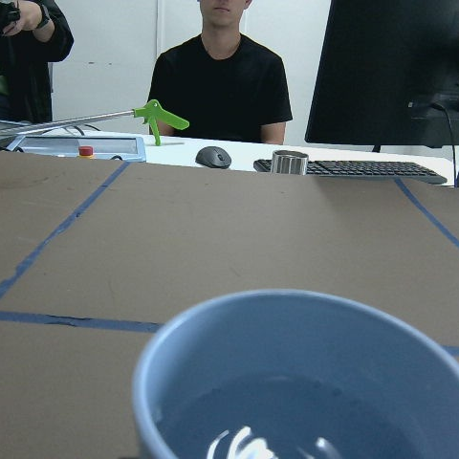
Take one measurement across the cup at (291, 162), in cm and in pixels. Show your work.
Physical size ≈ 5.5 cm
Endpoints: (272, 161), (307, 163)
Size in the image = √((307 - 272)² + (163 - 161)²) = 35 px
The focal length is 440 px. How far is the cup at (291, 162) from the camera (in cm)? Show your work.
Depth = focal length × physical size / size in the image = 440 × 5.5 / 35 = 69.1 cm
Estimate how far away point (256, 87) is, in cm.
143.4
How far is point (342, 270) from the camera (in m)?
0.391
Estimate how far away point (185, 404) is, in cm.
19.6
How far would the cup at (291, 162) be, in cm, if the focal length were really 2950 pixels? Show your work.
Depth = focal length × physical size / size in the image = 2950 × 5.5 / 35 = 463.6 cm
